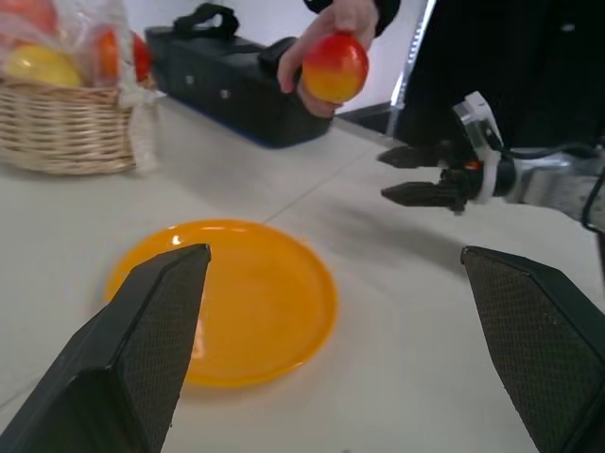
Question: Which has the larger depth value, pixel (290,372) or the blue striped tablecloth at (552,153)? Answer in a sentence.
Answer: No blue striped tablecloth in view, so I can't say.

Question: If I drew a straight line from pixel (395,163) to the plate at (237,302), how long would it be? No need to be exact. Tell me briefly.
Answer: Straight-line distance, pixel (395,163) to the plate at (237,302): 10 inches.

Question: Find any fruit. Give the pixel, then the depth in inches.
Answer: (333,66), 15 inches

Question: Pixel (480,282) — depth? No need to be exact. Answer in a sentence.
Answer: The camera is separated from pixel (480,282) by 4 inches.

